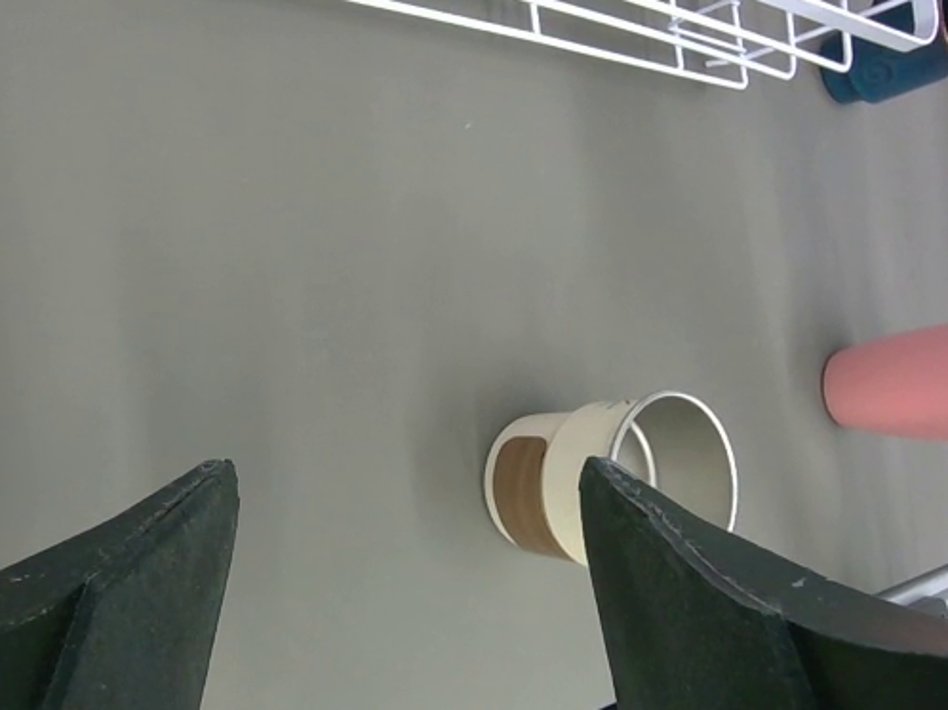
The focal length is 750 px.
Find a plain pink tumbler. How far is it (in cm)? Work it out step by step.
Pixel: (922, 381)
Edge pixels: (911, 332), (911, 436)
Size in the image = 436 - 332 = 104 px
True size ≈ 6.5 cm
Depth = focal length * true size / size in the image = 750 * 6.5 / 104 = 46.9 cm
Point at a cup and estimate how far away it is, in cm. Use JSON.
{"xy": [665, 436], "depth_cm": 32.3}
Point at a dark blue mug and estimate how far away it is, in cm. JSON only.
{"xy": [880, 75], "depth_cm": 50.5}
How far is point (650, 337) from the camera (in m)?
0.410
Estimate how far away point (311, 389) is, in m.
0.300
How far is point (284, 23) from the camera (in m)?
0.304
